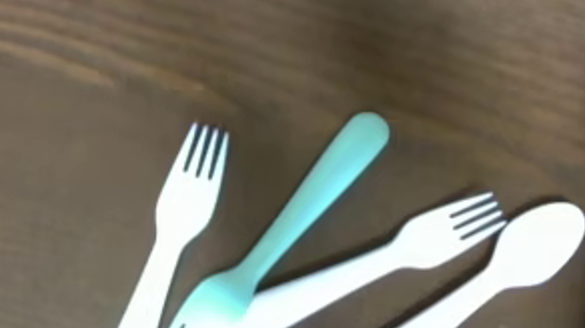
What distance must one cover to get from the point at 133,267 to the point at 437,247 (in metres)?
0.146

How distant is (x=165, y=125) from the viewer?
1.084 feet

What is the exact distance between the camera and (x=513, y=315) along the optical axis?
31.2cm

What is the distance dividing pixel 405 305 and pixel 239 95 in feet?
0.441

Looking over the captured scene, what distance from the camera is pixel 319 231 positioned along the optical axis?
1.046 ft

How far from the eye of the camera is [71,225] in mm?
313

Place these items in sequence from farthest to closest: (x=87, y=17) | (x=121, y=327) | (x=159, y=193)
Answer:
(x=87, y=17)
(x=159, y=193)
(x=121, y=327)

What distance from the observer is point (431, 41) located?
35.3cm

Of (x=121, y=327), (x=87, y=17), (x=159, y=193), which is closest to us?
(x=121, y=327)

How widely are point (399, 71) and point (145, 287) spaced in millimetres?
169

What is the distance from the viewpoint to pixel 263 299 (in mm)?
302

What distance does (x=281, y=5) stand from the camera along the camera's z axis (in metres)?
0.354

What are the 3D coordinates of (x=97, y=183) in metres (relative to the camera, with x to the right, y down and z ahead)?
(-0.092, 0.009, 0.320)

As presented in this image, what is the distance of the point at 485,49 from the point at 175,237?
0.634 feet

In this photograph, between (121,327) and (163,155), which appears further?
(163,155)

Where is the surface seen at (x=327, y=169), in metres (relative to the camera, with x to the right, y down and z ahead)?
(0.018, 0.003, 0.325)

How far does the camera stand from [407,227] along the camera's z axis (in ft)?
1.046

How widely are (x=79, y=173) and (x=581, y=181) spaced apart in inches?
10.08

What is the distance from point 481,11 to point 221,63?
0.147 meters

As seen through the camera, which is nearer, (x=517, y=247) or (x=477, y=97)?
(x=517, y=247)

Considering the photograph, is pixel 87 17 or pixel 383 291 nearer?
pixel 383 291

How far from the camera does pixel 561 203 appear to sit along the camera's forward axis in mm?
329

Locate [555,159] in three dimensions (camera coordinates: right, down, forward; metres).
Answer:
(0.142, -0.003, 0.337)
